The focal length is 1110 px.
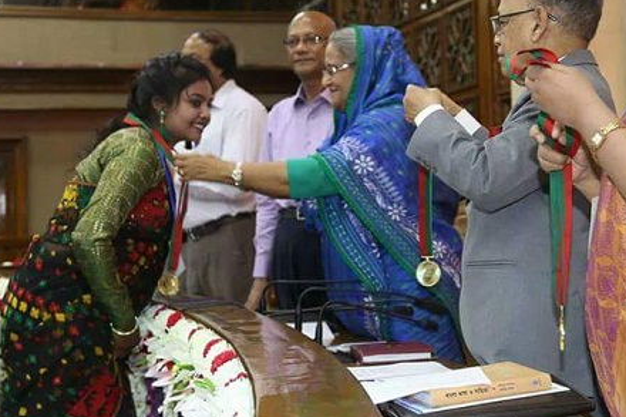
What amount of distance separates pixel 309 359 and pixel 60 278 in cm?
125

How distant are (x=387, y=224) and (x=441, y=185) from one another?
0.56 ft

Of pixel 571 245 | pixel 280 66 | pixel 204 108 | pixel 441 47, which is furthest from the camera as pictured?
pixel 280 66

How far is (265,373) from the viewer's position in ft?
5.52

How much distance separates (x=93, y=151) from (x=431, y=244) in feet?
3.13

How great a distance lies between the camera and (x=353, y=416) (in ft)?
4.31

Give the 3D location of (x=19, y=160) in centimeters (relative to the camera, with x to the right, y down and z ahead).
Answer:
(-239, -40, 927)

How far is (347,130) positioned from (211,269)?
4.72 feet

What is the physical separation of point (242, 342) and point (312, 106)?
1.99 meters

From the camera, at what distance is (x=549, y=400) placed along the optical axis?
4.88 ft

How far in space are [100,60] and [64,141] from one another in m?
0.79

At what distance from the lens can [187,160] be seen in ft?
9.58

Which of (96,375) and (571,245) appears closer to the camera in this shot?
(571,245)

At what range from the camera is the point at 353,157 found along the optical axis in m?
2.75

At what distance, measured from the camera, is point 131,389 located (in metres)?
3.10

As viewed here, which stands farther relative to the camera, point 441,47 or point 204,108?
point 441,47

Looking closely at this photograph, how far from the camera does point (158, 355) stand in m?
2.72

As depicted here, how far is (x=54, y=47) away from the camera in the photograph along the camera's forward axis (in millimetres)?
9008

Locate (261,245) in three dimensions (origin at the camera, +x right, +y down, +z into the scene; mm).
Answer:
(-178, 127, 3877)

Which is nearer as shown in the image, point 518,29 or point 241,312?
point 518,29

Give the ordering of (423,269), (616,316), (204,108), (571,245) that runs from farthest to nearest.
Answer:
(204,108), (423,269), (571,245), (616,316)

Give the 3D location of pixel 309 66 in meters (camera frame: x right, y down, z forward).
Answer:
(-0.01, -0.51, 3.94)

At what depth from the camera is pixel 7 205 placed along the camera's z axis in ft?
31.3
